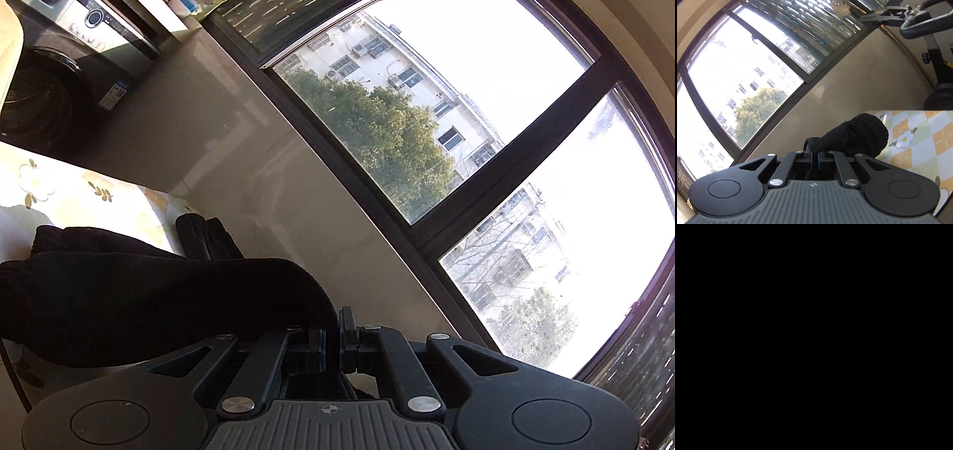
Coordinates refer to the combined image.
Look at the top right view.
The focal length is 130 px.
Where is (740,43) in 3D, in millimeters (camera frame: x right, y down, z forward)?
(-563, -545, 767)

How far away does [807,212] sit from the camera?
1.45 inches

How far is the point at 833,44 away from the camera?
835 millimetres

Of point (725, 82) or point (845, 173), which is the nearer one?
point (845, 173)

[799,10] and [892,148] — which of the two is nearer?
[892,148]

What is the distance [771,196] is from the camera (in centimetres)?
4.4

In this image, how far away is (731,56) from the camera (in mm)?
770

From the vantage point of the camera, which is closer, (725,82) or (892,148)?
(892,148)

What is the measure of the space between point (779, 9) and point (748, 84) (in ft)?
2.395

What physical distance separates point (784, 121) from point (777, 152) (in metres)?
0.176

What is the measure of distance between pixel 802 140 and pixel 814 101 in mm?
211

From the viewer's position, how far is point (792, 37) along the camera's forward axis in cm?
82.2

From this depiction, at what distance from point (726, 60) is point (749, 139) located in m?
0.635

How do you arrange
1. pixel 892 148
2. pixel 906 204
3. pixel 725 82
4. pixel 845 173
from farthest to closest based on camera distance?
pixel 725 82, pixel 892 148, pixel 845 173, pixel 906 204

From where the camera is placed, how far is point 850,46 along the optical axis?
78.4 cm

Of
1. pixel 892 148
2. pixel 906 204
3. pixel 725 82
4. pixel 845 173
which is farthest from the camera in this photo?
pixel 725 82

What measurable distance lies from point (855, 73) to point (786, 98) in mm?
454

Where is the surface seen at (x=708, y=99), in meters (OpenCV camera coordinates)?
(-0.840, -0.116, 0.776)

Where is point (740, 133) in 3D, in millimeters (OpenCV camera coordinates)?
(-526, 145, 809)

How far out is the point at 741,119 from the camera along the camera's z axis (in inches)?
31.75

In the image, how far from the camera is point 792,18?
83.5 centimetres

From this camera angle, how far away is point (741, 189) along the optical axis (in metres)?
0.045

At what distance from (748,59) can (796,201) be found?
977 mm
